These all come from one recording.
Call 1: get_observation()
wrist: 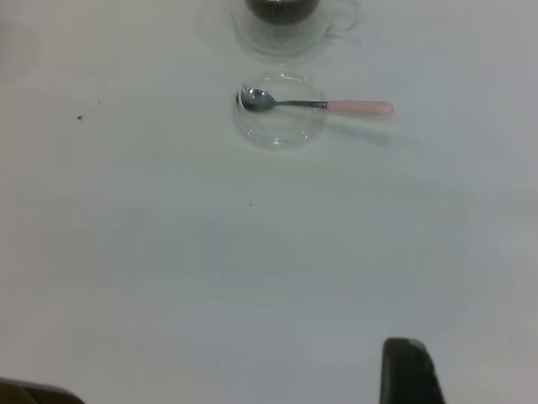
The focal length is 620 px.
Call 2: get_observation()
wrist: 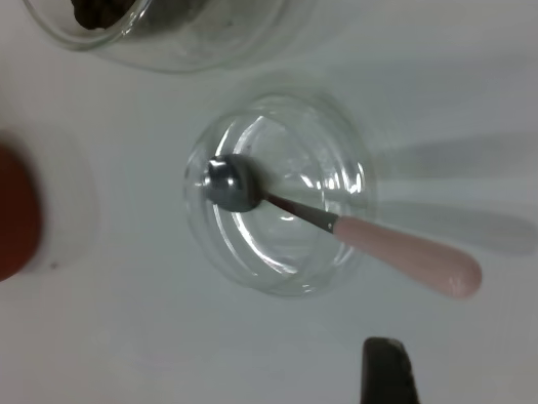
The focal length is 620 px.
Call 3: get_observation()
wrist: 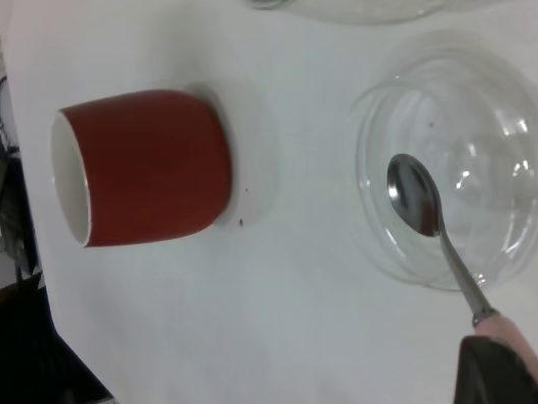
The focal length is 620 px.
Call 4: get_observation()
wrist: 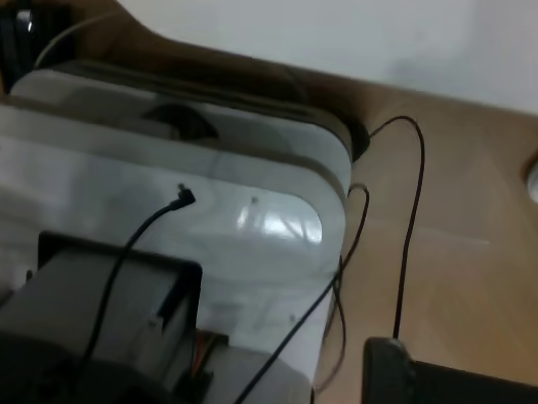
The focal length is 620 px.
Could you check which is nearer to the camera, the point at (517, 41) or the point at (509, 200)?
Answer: That would be the point at (517, 41).
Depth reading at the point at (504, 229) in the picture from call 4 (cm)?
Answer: Estimated at 100.0 cm.
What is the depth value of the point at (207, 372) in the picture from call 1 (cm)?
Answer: Somewhere near 45.8 cm.
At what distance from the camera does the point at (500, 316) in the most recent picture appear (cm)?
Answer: About 106.4 cm from the camera.
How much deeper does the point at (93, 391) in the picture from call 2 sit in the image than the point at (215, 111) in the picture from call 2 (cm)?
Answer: My estimate is 9.9 cm.
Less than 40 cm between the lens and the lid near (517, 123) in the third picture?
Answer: Yes
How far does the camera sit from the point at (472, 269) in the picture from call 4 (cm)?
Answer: Estimated at 103.5 cm.
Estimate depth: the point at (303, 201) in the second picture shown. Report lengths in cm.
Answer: Its depth is about 26.9 cm.
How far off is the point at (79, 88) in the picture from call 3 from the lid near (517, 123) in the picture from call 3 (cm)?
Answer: About 49.6 cm, straight-line.
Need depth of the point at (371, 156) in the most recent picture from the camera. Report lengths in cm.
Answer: About 96.8 cm from the camera.
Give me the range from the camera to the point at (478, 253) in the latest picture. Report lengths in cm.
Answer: 102.1 cm.
